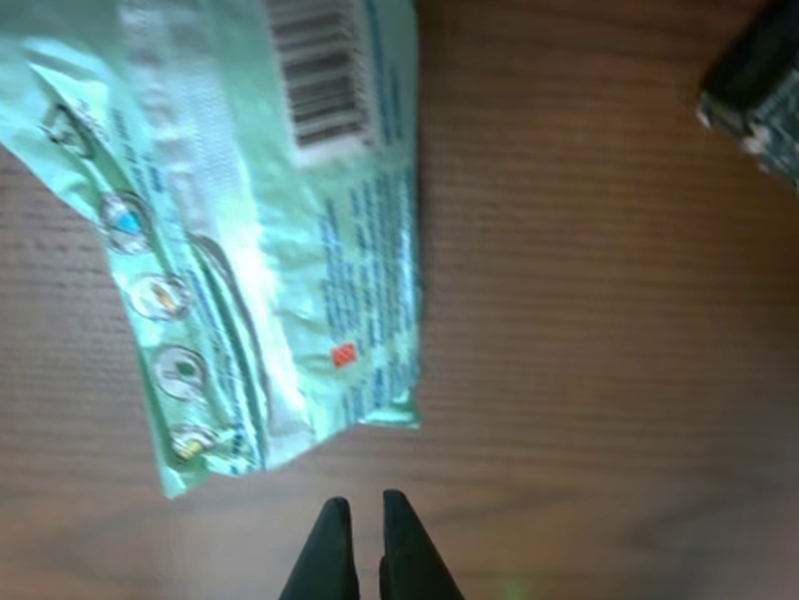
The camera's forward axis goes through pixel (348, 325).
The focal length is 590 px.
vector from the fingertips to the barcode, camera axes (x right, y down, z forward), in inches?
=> (-0.2, -2.7, 0.2)
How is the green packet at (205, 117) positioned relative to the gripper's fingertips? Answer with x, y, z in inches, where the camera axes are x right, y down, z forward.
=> (-0.9, -2.7, 0.0)
